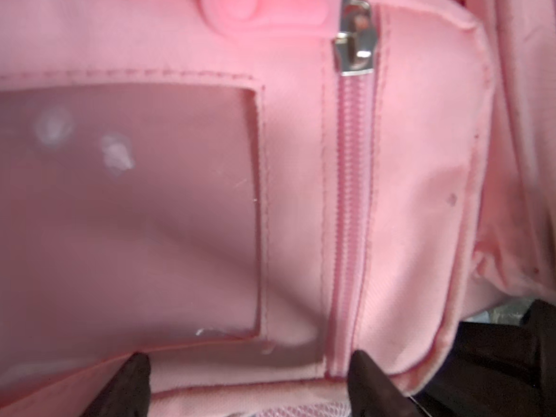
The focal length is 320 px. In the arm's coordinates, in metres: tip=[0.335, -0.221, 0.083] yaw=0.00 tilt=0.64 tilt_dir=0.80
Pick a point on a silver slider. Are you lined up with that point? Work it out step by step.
Silver slider: pixel (355, 34)
Going straight down, the gripper lands at: (230, 357)
Gap right in the picture ~ 0.016 m
Gap up in the picture ~ 0.085 m
Picture right, in the arm's axes = (cos(yaw), sin(yaw)) = (cos(0.00), sin(0.00)) = (1.000, 0.000)
Picture up, in the arm's axes = (-sin(yaw), cos(yaw)) = (0.000, 1.000)
Move = gap right * picture right + gap up * picture up = 0.016 * (1.000, 0.000) + 0.085 * (0.000, 1.000) = (0.016, 0.085) m
Target = tip + move = (0.335, -0.221) + (0.016, 0.085) = (0.351, -0.136) m
Length of the move = sqrt(0.016**2 + 0.085**2) = 0.086 m
Lined up (within 0.02 m)? 0.086 >= 0.02, so no
